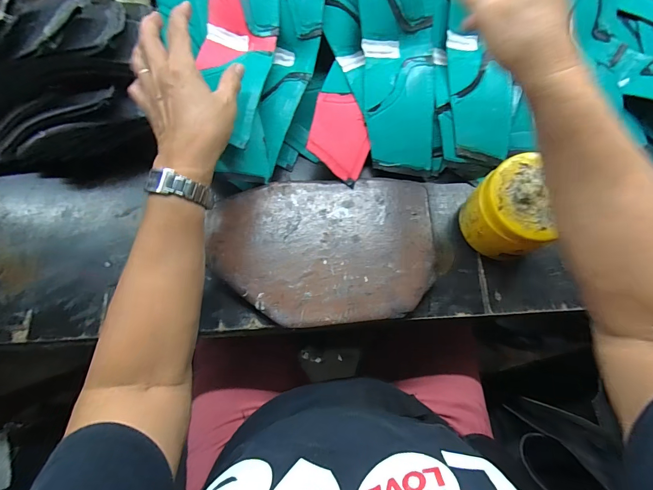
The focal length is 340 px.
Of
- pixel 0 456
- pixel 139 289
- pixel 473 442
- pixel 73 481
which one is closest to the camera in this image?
pixel 73 481

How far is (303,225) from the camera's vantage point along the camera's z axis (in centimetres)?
39.8

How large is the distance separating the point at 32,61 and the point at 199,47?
16.3cm

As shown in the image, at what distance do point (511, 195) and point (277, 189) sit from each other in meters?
0.26

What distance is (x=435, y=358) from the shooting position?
50.6 cm

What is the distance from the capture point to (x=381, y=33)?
0.41m

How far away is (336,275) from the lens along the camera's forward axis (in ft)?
1.25

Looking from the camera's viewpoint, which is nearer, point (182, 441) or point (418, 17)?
point (182, 441)

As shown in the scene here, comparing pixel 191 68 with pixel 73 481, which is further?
pixel 191 68

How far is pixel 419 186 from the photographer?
419 millimetres

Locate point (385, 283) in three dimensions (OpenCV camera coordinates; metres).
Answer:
(0.066, 0.044, 0.379)

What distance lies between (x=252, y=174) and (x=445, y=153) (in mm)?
238

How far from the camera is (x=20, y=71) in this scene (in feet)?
1.07

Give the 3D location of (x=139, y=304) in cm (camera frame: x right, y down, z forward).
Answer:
(-15.8, 5.0, 28.3)

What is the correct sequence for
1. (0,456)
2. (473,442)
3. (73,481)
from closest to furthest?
(73,481) < (473,442) < (0,456)

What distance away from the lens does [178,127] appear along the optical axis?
29.1cm

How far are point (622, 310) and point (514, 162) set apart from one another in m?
0.17

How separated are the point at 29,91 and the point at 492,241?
0.51 metres

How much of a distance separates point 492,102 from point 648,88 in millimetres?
193

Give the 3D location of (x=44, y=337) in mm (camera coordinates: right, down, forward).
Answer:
(-324, 106, 385)

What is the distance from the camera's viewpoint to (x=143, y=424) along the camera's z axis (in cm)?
26.7

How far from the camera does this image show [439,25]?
0.40 metres
